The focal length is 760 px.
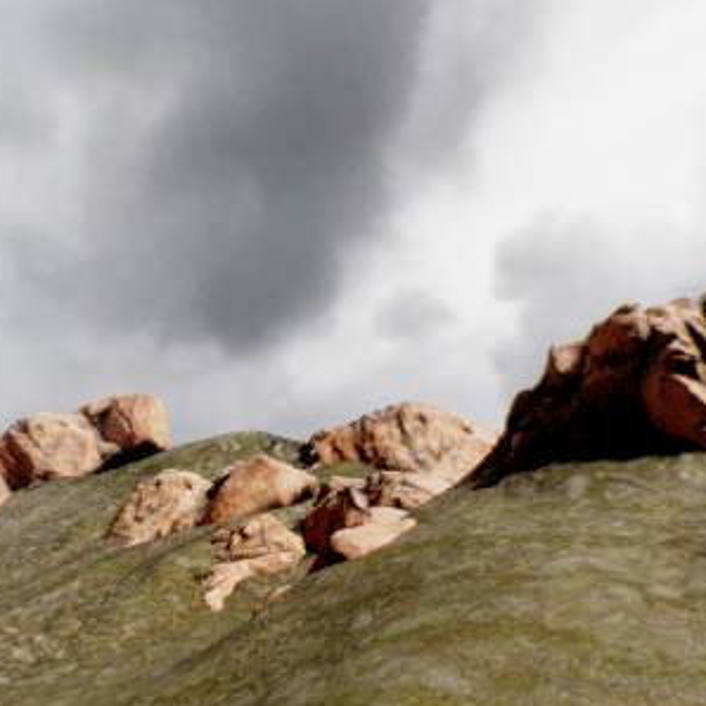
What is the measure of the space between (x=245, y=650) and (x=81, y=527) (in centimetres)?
5959

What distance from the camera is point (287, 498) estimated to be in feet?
196

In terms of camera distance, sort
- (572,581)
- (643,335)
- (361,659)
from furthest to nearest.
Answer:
(643,335) → (572,581) → (361,659)

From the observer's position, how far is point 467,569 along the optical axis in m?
18.4

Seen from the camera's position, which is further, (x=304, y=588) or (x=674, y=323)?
(x=674, y=323)

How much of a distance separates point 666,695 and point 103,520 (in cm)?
7179

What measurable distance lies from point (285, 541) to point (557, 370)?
23.2 meters

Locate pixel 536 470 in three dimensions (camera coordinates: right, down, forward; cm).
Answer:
(617, 426, 2645)

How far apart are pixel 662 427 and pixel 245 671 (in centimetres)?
1538

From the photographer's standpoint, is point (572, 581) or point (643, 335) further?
point (643, 335)

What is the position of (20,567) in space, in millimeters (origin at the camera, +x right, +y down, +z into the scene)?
(-30228, 19581, 63585)

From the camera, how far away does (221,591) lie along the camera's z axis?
41051 millimetres

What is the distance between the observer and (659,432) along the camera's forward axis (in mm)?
25220

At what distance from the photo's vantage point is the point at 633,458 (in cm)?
2473

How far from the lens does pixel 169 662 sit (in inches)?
1056

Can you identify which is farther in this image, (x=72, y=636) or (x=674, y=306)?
(x=72, y=636)

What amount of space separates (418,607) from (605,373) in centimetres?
1389

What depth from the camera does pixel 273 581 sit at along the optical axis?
42.9 m

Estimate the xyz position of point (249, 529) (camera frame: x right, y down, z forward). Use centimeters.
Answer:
(-661, 1147, 4658)

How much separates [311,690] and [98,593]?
35.0 metres

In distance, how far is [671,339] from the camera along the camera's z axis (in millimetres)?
26388

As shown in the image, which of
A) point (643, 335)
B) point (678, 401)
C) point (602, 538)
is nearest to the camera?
point (602, 538)

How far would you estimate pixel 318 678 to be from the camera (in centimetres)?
1432
